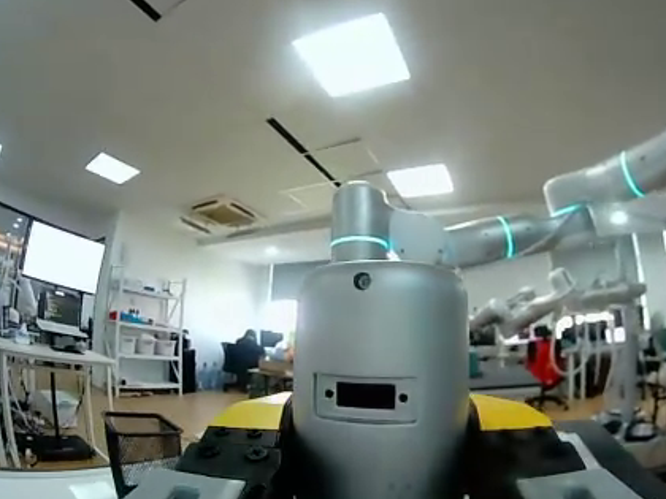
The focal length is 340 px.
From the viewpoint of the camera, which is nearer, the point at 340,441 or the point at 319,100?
the point at 340,441

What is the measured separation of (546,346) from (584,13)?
342.2cm

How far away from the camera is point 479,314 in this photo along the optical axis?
1567 millimetres

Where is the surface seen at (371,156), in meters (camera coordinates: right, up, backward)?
(0.349, 0.879, -3.053)

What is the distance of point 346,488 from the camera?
7.2 cm

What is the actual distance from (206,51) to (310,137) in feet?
3.989

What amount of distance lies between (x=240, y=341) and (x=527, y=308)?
4.789 metres

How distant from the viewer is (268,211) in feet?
14.477

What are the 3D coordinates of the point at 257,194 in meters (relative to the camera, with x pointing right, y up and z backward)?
(-0.911, 0.657, -3.921)

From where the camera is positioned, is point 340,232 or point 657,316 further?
point 657,316

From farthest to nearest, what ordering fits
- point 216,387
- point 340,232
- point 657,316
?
point 216,387
point 657,316
point 340,232

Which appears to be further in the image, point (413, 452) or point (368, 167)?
point (368, 167)

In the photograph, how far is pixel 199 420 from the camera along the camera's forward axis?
3.113m

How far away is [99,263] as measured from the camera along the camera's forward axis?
192.1cm

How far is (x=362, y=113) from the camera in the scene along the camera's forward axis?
96.67 inches

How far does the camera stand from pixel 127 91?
2.087 metres

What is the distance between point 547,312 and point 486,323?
33.0 cm

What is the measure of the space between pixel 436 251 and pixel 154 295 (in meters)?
4.870

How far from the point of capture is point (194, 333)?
5049 millimetres

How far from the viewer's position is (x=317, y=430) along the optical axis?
3.12 inches

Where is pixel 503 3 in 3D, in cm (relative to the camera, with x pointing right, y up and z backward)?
(86.9, 138.3, -130.6)

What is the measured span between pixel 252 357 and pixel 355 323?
5598 millimetres

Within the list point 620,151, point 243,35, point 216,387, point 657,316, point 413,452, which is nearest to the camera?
point 413,452
